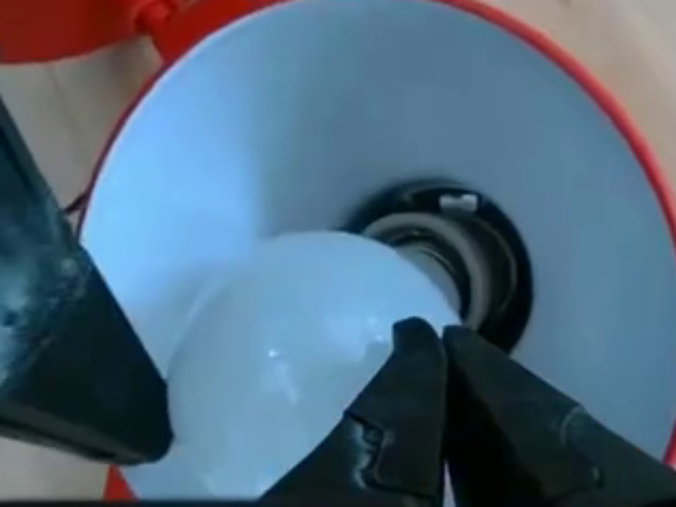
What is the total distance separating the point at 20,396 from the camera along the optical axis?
4.51 inches

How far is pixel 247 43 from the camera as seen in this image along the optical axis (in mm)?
153

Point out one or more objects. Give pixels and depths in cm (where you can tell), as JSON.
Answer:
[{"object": "lightbulb", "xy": [283, 351], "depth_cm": 13.5}, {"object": "lamp shade", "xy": [580, 170]}]

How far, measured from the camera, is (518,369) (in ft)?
0.28

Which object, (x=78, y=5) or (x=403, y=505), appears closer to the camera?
(x=403, y=505)

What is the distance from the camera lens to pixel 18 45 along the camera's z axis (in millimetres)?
250

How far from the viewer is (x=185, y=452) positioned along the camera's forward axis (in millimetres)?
138

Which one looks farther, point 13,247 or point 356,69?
point 356,69

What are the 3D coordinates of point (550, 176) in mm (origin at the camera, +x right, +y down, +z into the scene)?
(45, -16, 145)

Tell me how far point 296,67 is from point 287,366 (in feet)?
0.22

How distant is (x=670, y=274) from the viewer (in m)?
0.14

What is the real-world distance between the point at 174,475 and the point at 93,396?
2.6 cm

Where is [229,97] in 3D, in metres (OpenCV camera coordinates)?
(-0.024, -0.035, 0.157)

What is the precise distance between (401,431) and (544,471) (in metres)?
0.01

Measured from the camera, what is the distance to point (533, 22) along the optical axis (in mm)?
249

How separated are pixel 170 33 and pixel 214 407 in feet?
0.50

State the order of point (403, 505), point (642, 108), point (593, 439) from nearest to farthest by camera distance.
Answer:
point (403, 505), point (593, 439), point (642, 108)

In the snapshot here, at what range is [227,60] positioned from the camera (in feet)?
0.51
